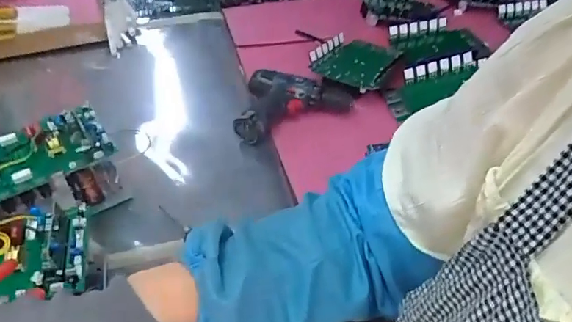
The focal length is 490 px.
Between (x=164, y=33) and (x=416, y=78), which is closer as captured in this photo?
(x=416, y=78)

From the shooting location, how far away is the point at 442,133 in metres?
0.32

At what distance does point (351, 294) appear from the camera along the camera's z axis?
1.218 ft

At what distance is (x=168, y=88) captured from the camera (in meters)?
1.24

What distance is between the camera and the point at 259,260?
337mm

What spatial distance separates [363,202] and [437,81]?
2.193ft

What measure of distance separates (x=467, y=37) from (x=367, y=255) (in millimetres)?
945

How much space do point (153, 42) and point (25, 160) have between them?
0.60 meters

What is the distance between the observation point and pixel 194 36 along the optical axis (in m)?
1.15

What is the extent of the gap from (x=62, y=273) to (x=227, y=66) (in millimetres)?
714

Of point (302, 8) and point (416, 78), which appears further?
point (302, 8)

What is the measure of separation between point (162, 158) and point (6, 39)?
1.627 ft

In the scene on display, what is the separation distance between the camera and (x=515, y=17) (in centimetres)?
125.6

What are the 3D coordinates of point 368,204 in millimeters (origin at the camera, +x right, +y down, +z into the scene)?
(60, 32, 362)

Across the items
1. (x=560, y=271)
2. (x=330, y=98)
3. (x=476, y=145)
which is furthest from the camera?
(x=330, y=98)

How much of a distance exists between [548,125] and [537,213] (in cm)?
4.4

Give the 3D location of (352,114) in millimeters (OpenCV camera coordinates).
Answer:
(123, -85, 912)

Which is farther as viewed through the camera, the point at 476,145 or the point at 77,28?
the point at 77,28

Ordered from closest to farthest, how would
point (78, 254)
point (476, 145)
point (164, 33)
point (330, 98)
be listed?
point (476, 145) → point (78, 254) → point (330, 98) → point (164, 33)

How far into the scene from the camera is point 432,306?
288 millimetres

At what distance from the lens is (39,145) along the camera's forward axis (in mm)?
666

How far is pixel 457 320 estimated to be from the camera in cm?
26.4

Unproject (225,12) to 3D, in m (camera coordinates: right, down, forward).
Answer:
(-0.147, -0.363, 1.204)
